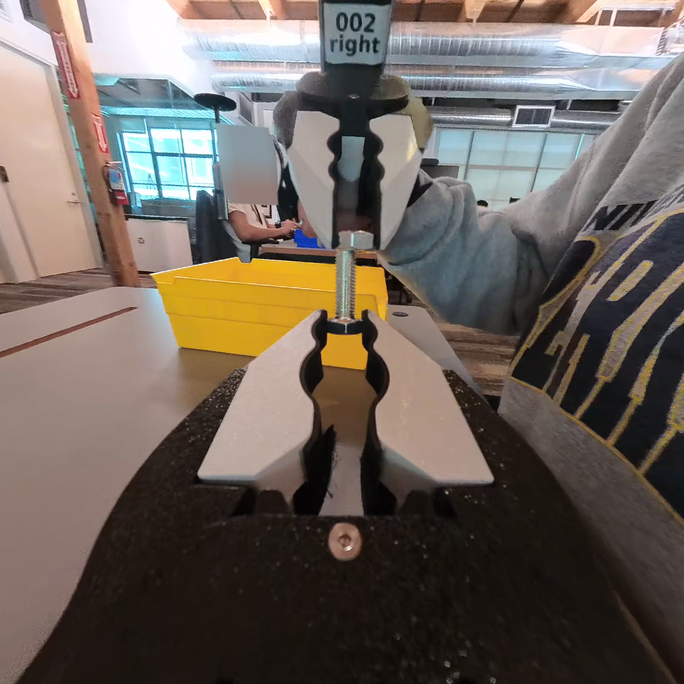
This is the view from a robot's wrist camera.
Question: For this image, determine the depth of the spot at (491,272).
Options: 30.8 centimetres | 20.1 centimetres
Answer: 30.8 centimetres

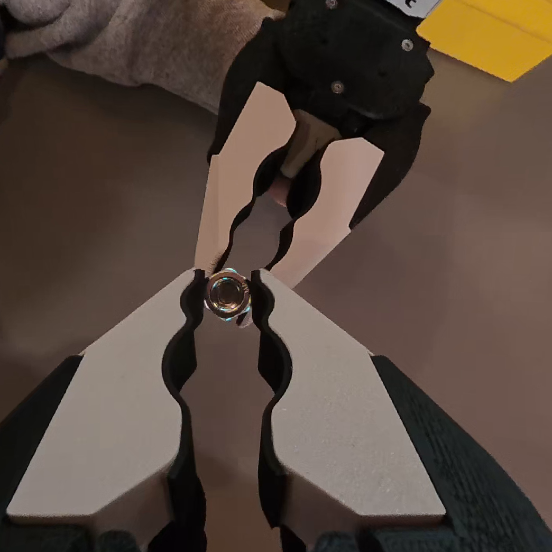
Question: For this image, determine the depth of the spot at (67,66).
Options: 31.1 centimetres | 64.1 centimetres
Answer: 31.1 centimetres

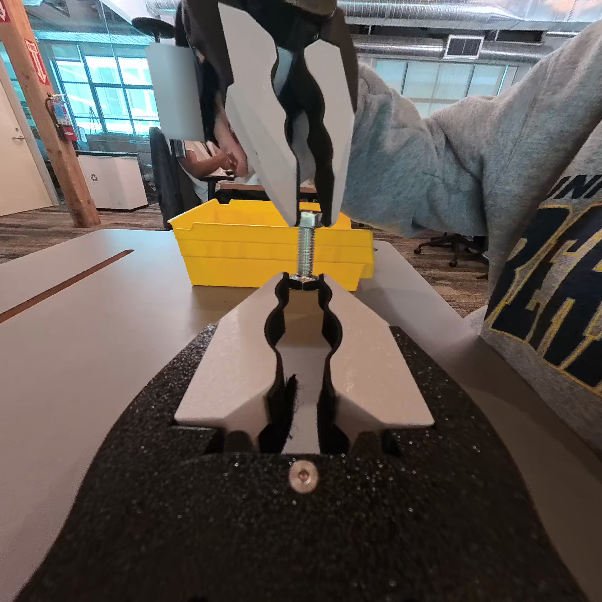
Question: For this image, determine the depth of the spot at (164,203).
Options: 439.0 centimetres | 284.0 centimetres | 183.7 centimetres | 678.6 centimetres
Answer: 183.7 centimetres

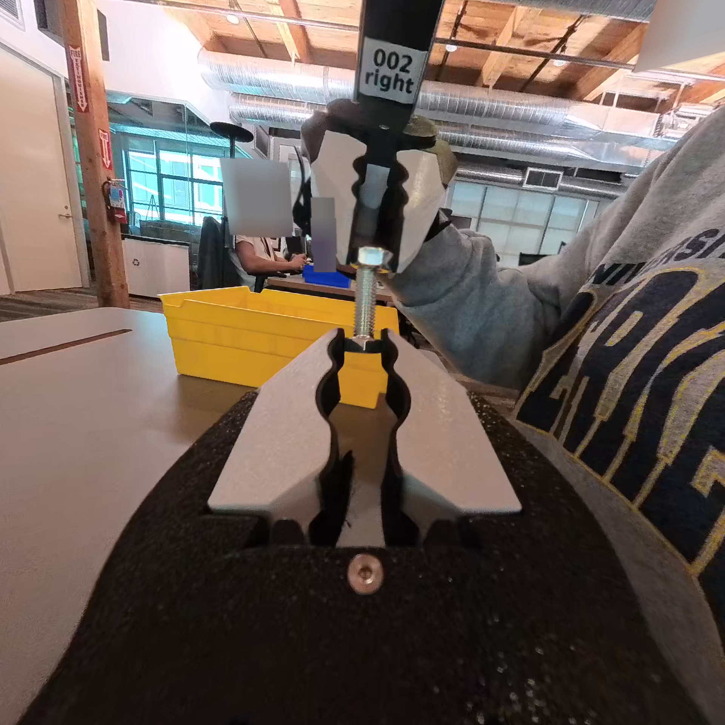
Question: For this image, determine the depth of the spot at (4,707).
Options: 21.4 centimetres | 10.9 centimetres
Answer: 10.9 centimetres

